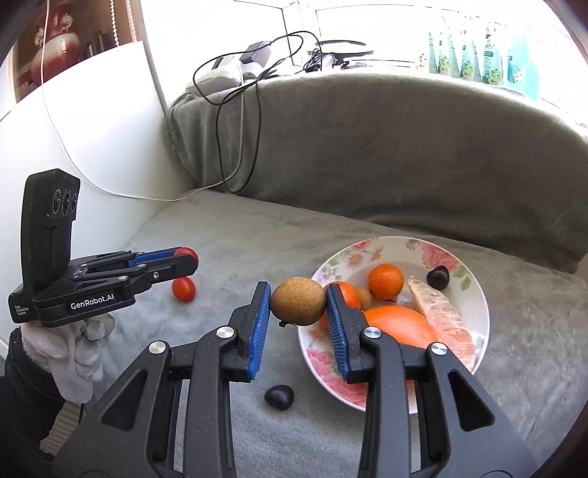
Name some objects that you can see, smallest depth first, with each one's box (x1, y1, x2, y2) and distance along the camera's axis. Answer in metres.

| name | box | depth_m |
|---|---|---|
| orange fruit | [364, 305, 439, 349] | 0.129 |
| peeled pomelo segment | [408, 277, 476, 372] | 0.135 |
| dark cherry | [264, 384, 294, 411] | 0.146 |
| orange fruit | [318, 281, 361, 331] | 0.171 |
| dark cherry | [426, 265, 450, 291] | 0.182 |
| orange fruit | [367, 264, 404, 300] | 0.193 |
| floral plate | [298, 236, 490, 414] | 0.228 |
| white plastic device | [186, 56, 243, 97] | 0.310 |
| white plastic device | [241, 62, 263, 81] | 0.329 |

